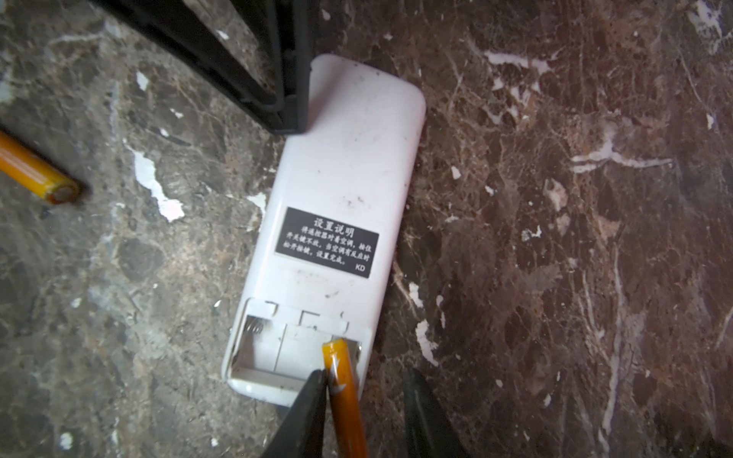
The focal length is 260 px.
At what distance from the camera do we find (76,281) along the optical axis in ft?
0.333

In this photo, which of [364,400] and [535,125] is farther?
[535,125]

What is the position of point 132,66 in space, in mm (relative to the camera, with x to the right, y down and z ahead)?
(-97, -68, 109)

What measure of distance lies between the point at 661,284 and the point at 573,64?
0.420ft

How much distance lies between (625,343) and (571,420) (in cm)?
5.0

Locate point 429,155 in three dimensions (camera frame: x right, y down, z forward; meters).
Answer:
(0.033, -0.038, 0.128)

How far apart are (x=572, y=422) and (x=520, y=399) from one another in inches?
1.32

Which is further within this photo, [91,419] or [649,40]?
[649,40]

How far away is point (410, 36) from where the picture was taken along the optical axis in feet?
0.426

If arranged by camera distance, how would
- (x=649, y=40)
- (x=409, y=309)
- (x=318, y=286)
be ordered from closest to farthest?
(x=318, y=286) < (x=409, y=309) < (x=649, y=40)

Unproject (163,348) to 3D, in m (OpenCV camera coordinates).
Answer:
(-0.082, 0.042, 0.105)

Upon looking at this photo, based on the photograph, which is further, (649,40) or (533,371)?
(649,40)

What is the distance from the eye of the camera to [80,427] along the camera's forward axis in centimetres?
9.9

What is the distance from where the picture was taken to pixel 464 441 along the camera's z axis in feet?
0.407

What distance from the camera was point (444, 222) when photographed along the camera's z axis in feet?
0.420

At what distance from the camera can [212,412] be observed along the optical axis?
107 millimetres

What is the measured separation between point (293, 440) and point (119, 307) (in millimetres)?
94

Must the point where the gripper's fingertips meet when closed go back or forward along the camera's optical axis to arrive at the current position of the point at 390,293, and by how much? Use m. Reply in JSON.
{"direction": "forward", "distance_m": 0.027}

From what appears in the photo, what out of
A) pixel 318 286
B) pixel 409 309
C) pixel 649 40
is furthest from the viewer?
pixel 649 40

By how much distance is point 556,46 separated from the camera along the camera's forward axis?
0.472 feet

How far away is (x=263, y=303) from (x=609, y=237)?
18.3cm

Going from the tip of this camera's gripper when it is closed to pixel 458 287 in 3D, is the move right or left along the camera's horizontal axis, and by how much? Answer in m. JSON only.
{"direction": "right", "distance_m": 0.048}

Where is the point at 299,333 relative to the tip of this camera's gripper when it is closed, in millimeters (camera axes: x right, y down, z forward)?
(-24, -16, 5)

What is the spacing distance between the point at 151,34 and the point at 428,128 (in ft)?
0.353

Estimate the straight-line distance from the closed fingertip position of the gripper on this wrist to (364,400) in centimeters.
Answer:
3.0

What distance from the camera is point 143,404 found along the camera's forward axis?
0.338 feet

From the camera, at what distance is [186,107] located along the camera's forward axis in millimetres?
111
